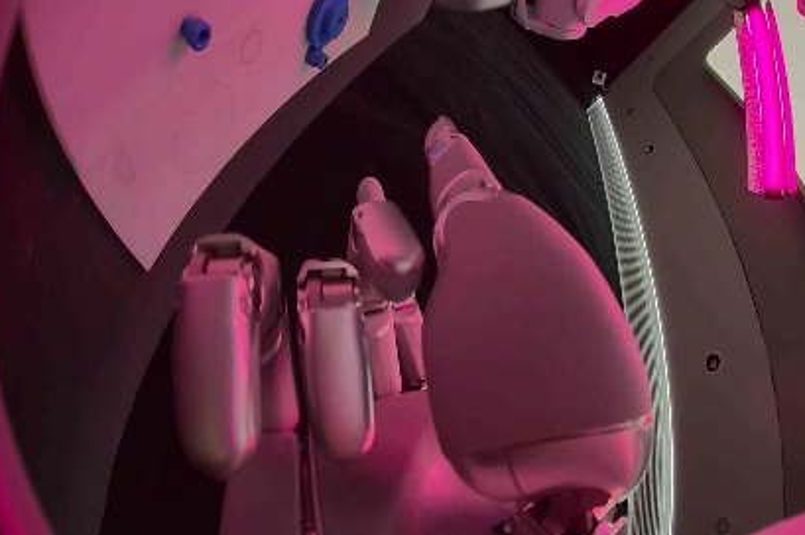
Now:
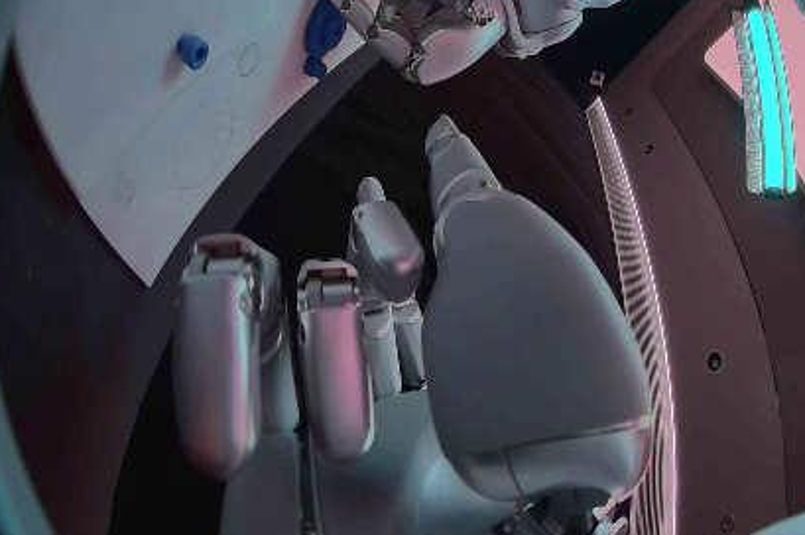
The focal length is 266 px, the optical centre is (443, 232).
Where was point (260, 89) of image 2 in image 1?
[262, 76]
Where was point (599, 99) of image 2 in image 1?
[601, 99]
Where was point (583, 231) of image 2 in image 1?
[583, 230]
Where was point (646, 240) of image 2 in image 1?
[646, 242]
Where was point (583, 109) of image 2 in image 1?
[585, 108]
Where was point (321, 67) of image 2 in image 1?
[323, 57]
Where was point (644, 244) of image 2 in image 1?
[644, 246]
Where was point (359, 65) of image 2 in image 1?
[361, 57]
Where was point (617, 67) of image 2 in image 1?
[619, 68]
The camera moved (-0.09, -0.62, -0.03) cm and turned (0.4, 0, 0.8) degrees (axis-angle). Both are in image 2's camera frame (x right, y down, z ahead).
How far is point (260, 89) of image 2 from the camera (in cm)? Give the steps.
In image 1: (262, 76)
Lens distortion: too large to triangulate
Depth ≈ 19.4 cm
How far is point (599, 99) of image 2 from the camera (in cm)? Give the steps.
In image 1: (601, 99)
Lens distortion: too large to triangulate
Depth ≈ 282.4 cm
